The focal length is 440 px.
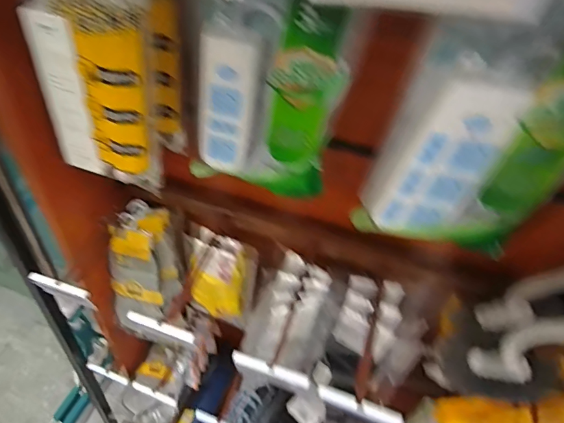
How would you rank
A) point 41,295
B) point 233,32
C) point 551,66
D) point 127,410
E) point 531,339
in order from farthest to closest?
1. point 127,410
2. point 41,295
3. point 531,339
4. point 233,32
5. point 551,66

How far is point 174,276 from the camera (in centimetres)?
73.2

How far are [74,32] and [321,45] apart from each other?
212 millimetres

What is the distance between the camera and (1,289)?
5.702 ft

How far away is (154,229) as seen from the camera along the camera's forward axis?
68.3cm

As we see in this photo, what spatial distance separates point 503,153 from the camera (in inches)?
16.35

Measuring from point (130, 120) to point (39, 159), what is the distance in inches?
7.69

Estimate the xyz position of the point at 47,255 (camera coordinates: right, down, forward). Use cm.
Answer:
(-33.1, 6.2, 57.7)

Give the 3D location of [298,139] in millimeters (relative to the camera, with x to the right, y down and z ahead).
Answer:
(13, -73, 462)

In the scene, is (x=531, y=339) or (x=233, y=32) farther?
(x=531, y=339)

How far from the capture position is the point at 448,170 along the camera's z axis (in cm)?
43.8

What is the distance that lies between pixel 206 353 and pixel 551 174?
71.5 cm

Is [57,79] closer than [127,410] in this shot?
Yes

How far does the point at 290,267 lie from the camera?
0.65m

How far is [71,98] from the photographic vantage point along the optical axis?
0.42 meters

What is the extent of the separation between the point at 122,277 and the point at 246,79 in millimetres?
444

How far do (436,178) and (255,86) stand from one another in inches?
7.51

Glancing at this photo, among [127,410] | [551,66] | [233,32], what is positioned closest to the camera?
[551,66]

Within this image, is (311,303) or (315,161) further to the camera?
(311,303)

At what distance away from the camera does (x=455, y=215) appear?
47.6 centimetres

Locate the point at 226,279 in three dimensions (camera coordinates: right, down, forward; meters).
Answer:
(-0.087, 0.104, 0.678)

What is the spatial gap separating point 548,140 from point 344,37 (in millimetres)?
180

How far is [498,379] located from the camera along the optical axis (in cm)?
50.5
